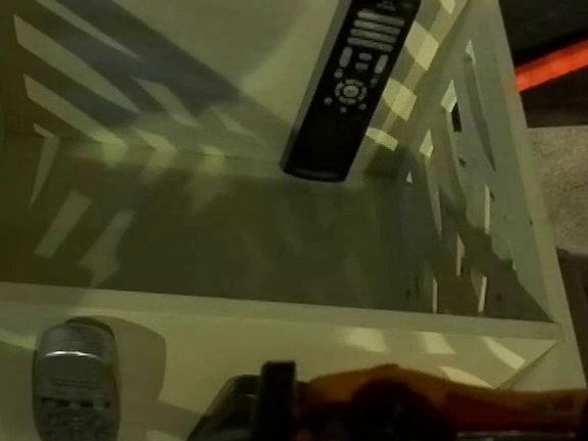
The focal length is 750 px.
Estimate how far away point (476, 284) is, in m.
0.53
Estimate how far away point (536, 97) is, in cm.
77.8
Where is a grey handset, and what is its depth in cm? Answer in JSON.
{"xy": [75, 362], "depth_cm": 35.9}
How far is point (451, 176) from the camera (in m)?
0.59
